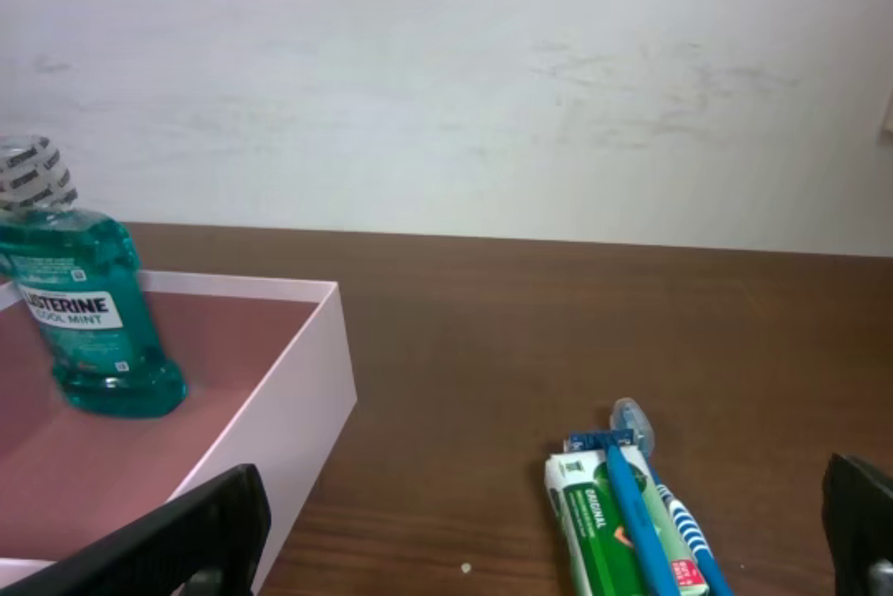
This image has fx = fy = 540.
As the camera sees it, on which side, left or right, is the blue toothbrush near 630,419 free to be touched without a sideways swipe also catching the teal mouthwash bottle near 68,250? right
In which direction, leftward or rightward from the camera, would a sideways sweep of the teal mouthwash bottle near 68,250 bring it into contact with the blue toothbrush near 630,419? rightward
